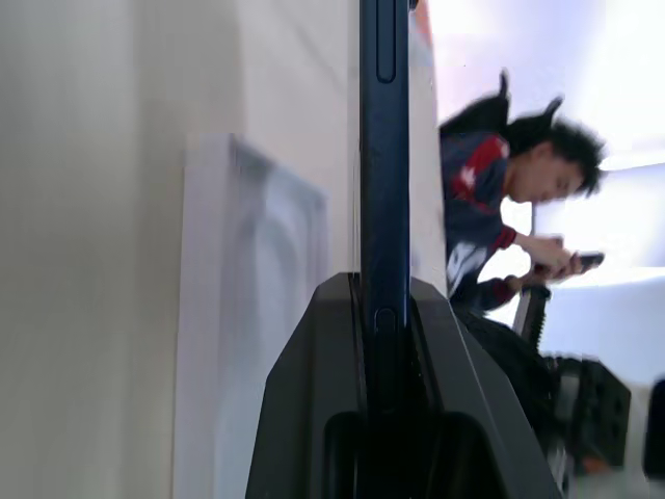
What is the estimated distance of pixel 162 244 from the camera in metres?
0.146

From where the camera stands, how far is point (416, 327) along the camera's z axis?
70mm

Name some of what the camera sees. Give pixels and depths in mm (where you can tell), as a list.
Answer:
- phone (383, 157): 73 mm
- person (499, 197)

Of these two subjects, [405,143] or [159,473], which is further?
[159,473]

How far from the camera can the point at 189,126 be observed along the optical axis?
0.534 ft

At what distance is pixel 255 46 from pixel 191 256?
0.425ft

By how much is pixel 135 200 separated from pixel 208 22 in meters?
0.097

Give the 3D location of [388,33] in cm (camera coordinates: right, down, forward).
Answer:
(1.0, -3.9, 7.3)

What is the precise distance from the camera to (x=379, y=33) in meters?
0.074

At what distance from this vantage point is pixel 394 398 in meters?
0.069

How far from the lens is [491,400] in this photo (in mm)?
60

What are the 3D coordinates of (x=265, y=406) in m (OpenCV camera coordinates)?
(-0.010, 0.023, 0.061)

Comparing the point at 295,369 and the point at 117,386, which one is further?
the point at 117,386

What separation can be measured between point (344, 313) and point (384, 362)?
0.44 inches

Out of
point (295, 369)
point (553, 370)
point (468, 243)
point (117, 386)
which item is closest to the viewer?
point (295, 369)

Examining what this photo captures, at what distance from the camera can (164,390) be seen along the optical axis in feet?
0.464

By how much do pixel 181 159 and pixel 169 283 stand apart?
0.048 metres

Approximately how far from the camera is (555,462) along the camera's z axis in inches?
6.43
